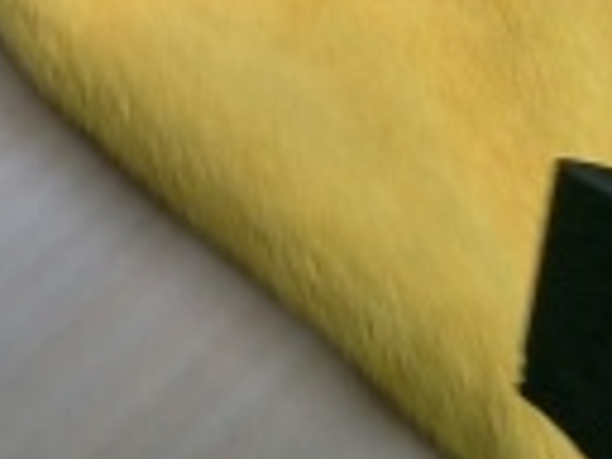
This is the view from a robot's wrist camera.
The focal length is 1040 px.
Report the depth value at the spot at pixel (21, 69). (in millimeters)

Roughly 170 mm.

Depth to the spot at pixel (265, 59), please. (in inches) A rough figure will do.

7 in from the camera.

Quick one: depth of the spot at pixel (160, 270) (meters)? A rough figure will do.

Depth: 0.16 m.

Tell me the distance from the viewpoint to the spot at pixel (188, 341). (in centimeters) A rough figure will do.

The spot at pixel (188, 341) sits about 15 cm away.

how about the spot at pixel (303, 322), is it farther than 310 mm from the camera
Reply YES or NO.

NO

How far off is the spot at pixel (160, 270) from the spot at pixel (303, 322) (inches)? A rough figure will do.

It's about 1 in.

